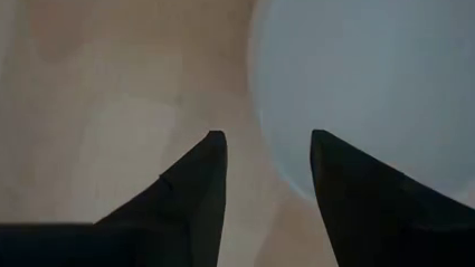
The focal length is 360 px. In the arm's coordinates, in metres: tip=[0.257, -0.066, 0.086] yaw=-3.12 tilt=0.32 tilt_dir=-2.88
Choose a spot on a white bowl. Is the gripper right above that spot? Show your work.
White bowl: pixel (404, 35)
Spot straight below the gripper: (206, 73)
Offset right in the picture ~ 0.126 m
Offset up in the picture ~ 0.015 m
Picture right, in the arm's axes = (cos(yaw), sin(yaw)) = (cos(-3.12), sin(-3.12)) = (-1.000, -0.022)
Picture up, in the arm's axes = (-sin(yaw), cos(yaw)) = (0.022, -1.000)
Move = offset right * picture right + offset up * picture up = 0.126 * (-1.000, -0.022) + 0.015 * (0.022, -1.000) = (-0.126, -0.018) m
Target = tip + move = (0.257, -0.066) + (-0.126, -0.018) = (0.131, -0.084) m
Length of the move = sqrt((-0.126)**2 + (-0.018)**2) = 0.127 m
Lined up (within 0.02 m)? 0.127 >= 0.02, so no
